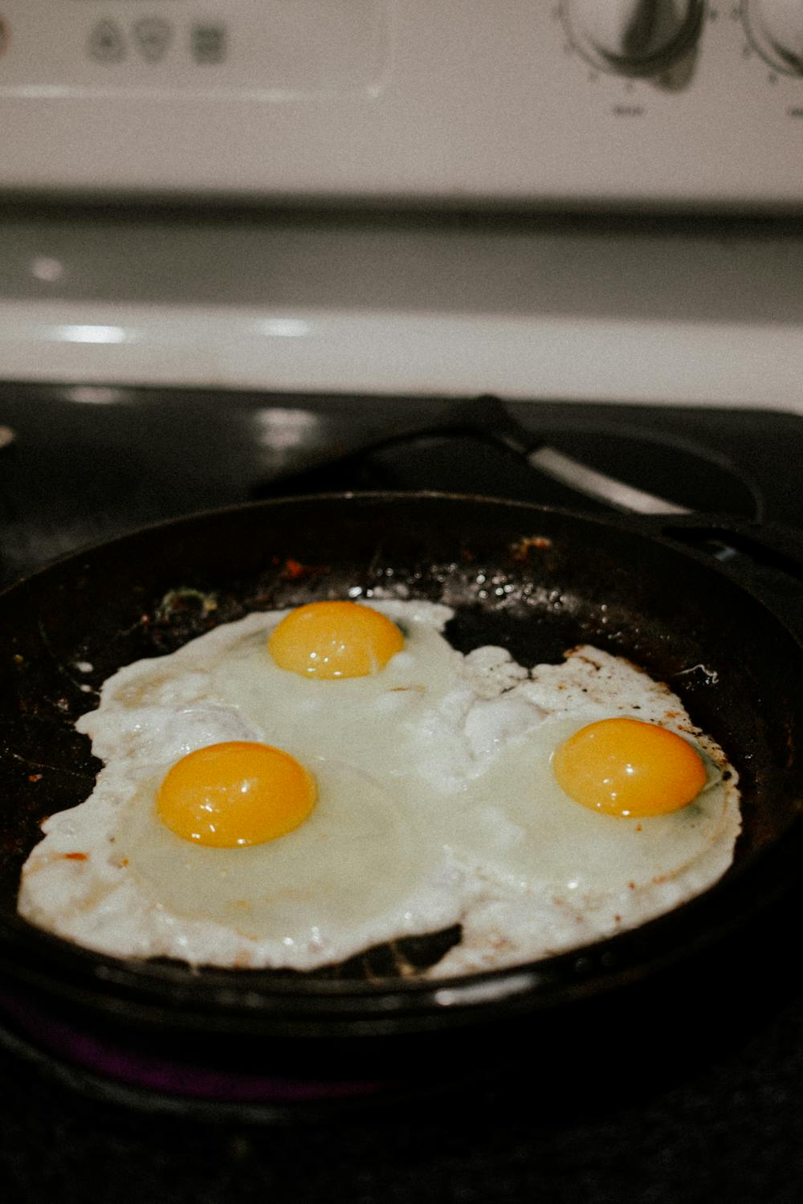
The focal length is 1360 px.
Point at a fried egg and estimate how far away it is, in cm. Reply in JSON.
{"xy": [376, 797], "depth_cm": 36.0}
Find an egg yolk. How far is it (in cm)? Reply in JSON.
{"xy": [236, 795], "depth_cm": 34.6}
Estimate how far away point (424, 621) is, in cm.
43.7
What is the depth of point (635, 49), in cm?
41.9
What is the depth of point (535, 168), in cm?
45.1
